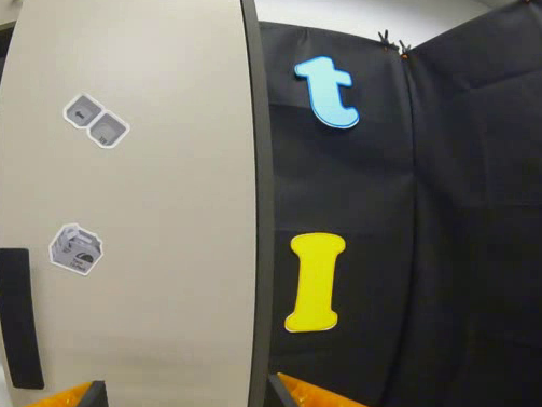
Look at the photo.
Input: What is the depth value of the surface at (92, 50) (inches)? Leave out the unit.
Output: 11.5
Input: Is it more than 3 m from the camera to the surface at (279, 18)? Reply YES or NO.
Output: NO
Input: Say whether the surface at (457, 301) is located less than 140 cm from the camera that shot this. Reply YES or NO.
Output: YES
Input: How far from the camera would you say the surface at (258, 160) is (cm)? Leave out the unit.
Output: 33.8
